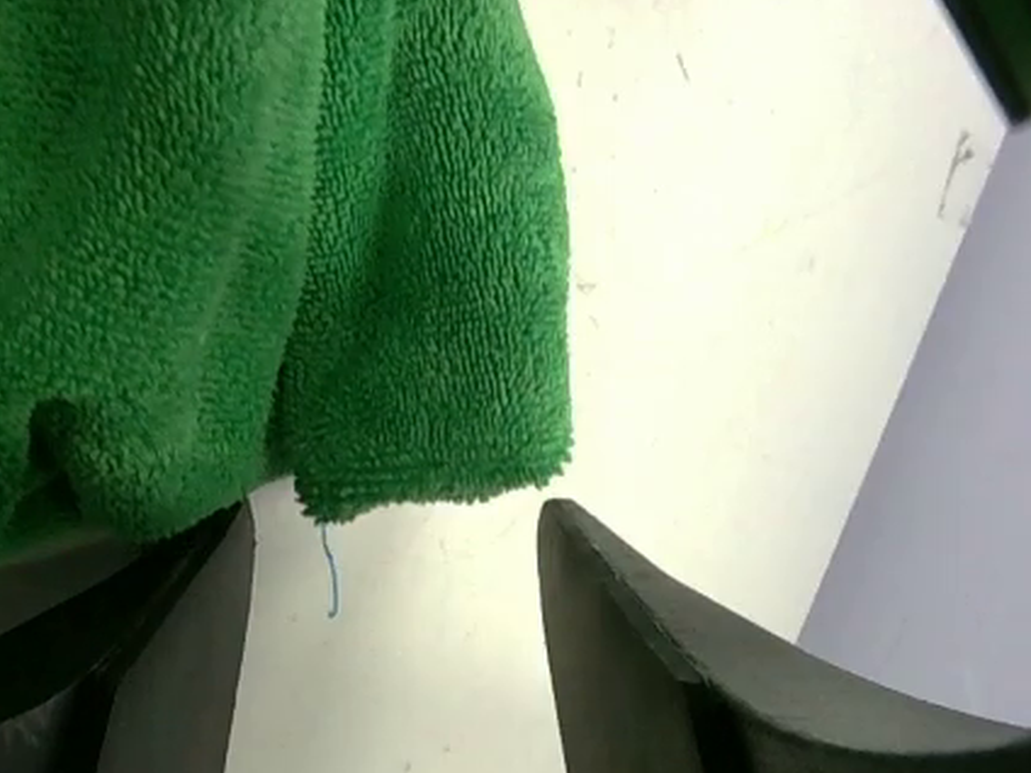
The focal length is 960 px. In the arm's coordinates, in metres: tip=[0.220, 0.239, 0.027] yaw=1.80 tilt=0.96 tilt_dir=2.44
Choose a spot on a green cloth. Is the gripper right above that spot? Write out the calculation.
Green cloth: pixel (81, 168)
Where the gripper would land: (292, 487)
Gap right in the image ≈ -0.052 m
Gap up in the image ≈ 0.060 m
Image right, in the arm's axes = (cos(yaw), sin(yaw)) = (cos(1.80), sin(1.80)) = (-0.227, 0.974)
Image up, in the arm's axes = (-sin(yaw), cos(yaw)) = (-0.974, -0.227)
Move = gap right * image right + gap up * image up = -0.052 * (-0.227, 0.974) + 0.060 * (-0.974, -0.227) = (-0.047, -0.064) m
Goal = tip + move = (0.220, 0.239) + (-0.047, -0.064) = (0.173, 0.175) m
Length of the move = sqrt((-0.047)^2 + (-0.064)^2) = 0.079 m
Lined up (within 0.02 m)? 0.079 >= 0.02, so no
